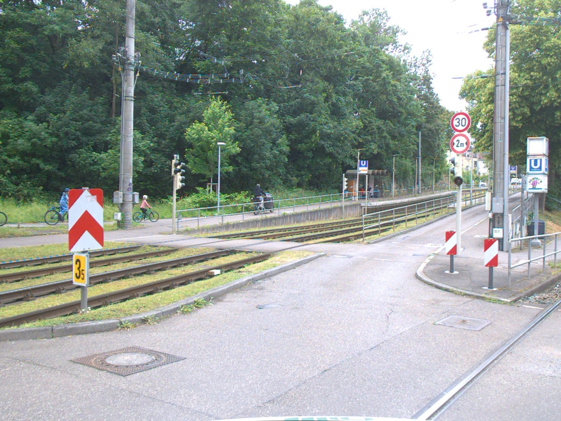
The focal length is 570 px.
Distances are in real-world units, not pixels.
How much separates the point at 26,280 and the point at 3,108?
33.1 m

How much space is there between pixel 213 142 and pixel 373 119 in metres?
24.5

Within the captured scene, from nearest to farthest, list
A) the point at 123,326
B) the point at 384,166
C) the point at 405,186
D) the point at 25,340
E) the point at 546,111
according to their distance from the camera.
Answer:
the point at 25,340
the point at 123,326
the point at 546,111
the point at 384,166
the point at 405,186

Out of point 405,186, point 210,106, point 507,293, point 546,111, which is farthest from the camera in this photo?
point 405,186

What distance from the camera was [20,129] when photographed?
1488 inches

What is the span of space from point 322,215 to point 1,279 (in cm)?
2812

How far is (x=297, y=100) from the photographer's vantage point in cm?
4998

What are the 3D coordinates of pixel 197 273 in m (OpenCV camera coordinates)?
(-1.87, 1.36, 12.78)

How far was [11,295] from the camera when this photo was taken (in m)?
9.69

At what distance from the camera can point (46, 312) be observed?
8.33 metres

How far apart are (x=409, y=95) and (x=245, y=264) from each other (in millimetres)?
48303

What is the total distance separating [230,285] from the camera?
33.1ft

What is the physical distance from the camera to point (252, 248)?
17878 millimetres

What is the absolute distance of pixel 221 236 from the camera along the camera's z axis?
24.3 metres

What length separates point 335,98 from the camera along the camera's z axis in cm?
4835

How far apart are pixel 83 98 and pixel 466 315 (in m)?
35.1

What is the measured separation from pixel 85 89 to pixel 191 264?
1218 inches

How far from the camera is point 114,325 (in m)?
6.89

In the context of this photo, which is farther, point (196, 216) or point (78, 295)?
point (196, 216)

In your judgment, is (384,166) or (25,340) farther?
(384,166)

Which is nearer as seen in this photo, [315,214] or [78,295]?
[78,295]

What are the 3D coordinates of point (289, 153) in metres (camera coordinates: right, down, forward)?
(0.68, -4.03, 42.08)

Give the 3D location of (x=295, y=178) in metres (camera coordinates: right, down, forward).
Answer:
(1.24, -2.52, 46.42)
